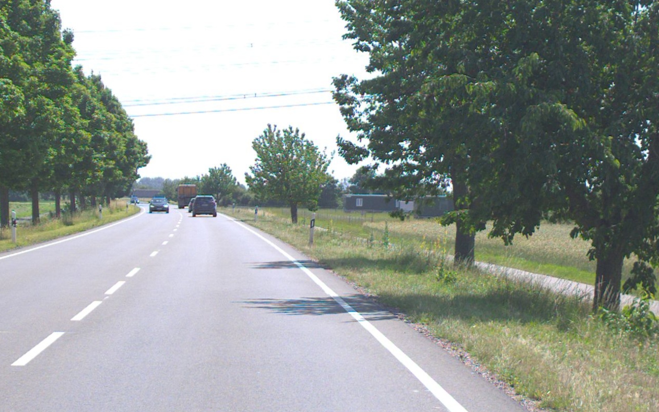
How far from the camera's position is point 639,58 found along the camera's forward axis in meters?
25.5

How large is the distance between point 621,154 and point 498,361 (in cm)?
805

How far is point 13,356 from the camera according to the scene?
656 inches

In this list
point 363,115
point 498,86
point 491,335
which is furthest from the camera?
point 363,115

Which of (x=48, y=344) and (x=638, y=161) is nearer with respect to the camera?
(x=48, y=344)

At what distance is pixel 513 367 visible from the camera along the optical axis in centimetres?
1609

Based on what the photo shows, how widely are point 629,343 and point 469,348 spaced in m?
2.42

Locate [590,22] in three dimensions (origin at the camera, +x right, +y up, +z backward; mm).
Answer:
(3702, 2593, -25559)

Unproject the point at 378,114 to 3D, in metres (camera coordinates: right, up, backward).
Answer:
(1.22, 2.26, -44.62)

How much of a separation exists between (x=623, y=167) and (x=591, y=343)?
5.87 m

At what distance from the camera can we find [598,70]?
25.6m

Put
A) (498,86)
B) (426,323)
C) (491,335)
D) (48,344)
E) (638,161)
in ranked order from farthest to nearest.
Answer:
(638,161) > (498,86) > (426,323) > (491,335) > (48,344)

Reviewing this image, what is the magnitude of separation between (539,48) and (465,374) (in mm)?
12579

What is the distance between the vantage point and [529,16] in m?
25.8

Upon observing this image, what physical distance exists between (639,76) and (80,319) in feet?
29.6

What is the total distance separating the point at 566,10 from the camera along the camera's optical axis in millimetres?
25555

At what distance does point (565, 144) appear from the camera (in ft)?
83.6

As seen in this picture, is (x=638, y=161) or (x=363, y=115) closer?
(x=638, y=161)

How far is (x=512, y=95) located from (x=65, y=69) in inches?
1604

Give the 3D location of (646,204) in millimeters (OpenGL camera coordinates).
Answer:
(4645, 20, -26442)

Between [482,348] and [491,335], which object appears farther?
[491,335]

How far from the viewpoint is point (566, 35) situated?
84.5 ft

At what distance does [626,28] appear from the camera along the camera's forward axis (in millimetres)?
26532
